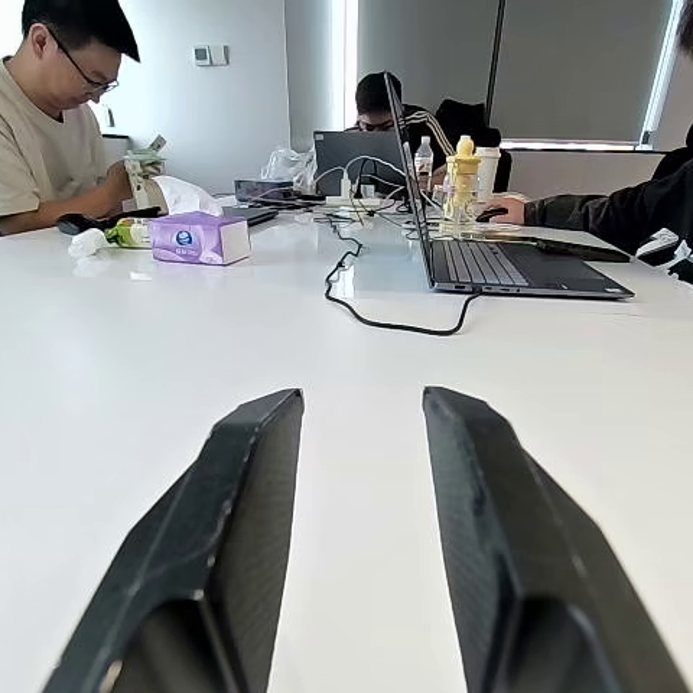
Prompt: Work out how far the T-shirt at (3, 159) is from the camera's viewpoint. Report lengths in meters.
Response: 0.90 m

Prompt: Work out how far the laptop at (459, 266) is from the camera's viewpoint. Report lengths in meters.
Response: 0.69 m

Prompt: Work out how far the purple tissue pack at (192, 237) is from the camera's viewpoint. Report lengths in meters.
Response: 0.67 m

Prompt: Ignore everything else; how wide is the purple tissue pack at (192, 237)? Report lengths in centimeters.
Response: 8 cm

